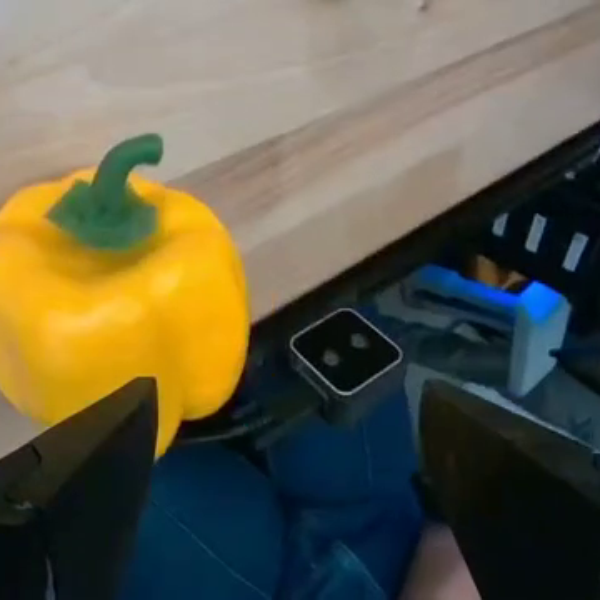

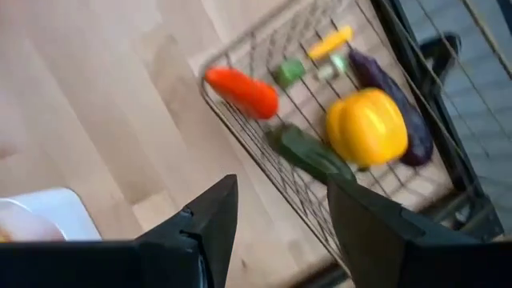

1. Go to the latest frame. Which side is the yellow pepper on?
right
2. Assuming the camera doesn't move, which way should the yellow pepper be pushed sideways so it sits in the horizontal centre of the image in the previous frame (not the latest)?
right
